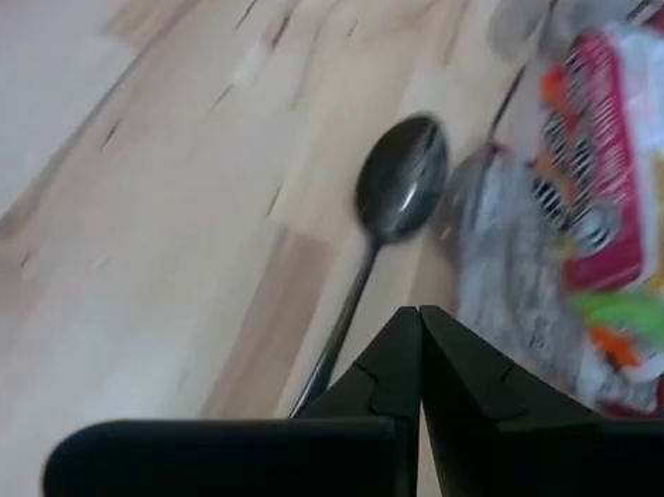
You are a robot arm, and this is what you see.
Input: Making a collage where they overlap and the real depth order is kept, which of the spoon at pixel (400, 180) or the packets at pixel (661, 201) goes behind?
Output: the spoon
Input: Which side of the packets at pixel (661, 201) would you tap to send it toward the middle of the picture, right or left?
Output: right
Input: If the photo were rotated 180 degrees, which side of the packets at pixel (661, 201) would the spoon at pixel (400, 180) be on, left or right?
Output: right
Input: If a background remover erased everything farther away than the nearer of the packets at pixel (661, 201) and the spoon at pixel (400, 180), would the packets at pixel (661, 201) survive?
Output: yes
